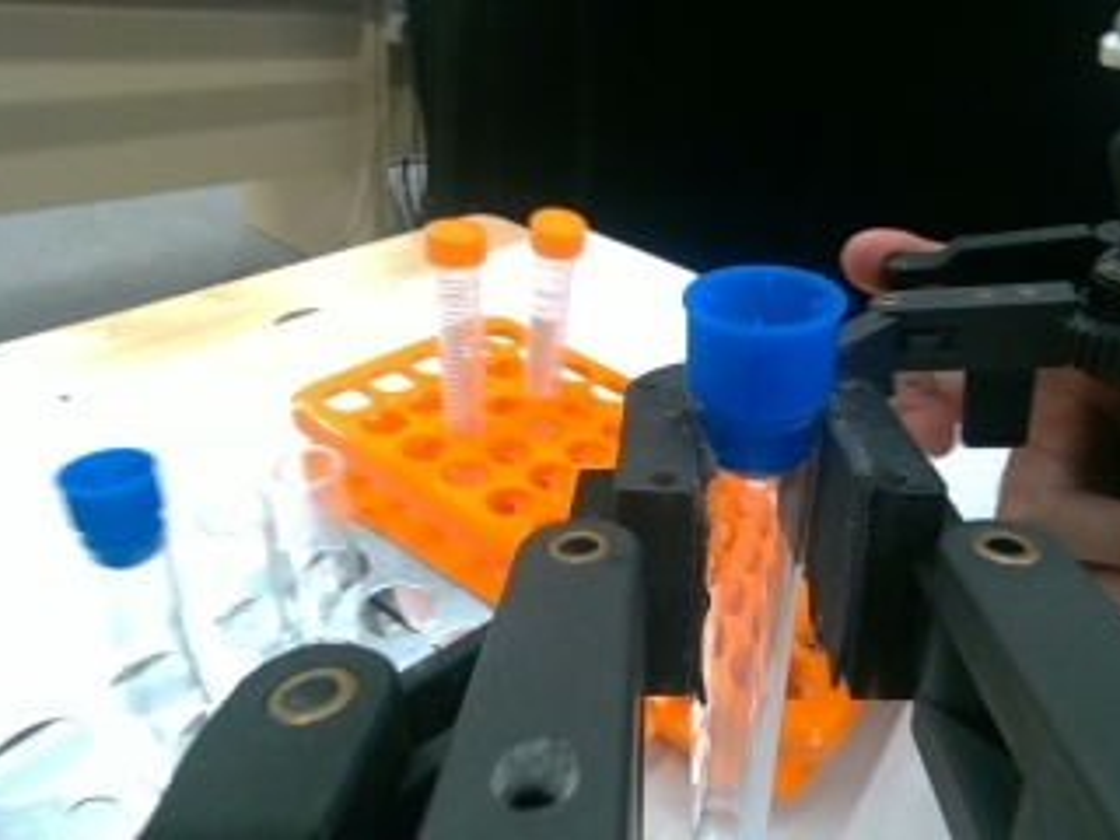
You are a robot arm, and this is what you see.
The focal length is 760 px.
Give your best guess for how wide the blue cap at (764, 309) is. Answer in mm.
Around 17mm across.
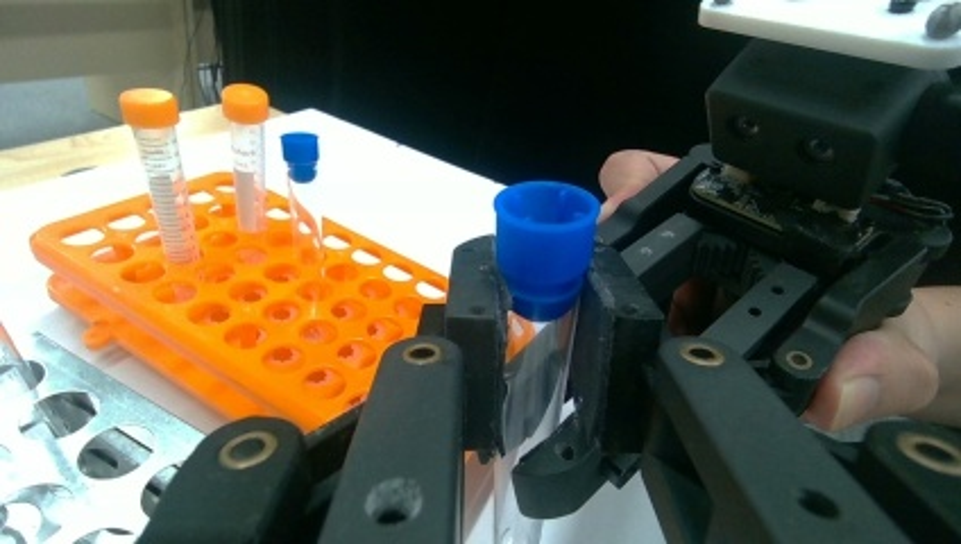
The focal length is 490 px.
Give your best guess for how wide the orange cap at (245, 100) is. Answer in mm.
Around 20mm across.
